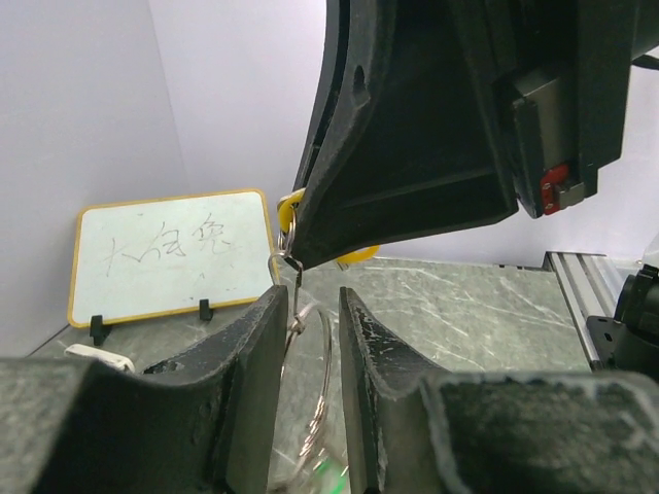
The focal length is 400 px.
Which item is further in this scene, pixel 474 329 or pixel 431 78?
pixel 474 329

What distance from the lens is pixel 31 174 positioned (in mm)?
557

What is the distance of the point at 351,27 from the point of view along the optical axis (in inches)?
3.54

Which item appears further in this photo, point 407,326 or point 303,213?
point 407,326

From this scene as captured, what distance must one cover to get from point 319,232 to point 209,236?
54.4 centimetres

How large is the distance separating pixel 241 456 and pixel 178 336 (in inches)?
20.80

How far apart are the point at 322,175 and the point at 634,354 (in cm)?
46.7

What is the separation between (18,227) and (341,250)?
0.590 metres

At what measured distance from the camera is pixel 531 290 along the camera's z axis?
0.613 m

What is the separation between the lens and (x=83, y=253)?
1.999ft

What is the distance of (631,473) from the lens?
31 mm

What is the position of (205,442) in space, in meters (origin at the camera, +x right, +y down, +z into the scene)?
(-0.020, 0.031, 0.064)

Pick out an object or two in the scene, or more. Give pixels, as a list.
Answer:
- keyring (330, 352)

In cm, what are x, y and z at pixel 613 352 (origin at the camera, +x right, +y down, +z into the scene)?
(33.3, 12.0, 46.6)

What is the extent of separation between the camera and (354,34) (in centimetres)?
8.8

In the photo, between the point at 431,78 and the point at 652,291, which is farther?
the point at 652,291

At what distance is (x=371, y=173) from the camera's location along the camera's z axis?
0.394 ft

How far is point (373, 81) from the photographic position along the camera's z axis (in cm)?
8.6
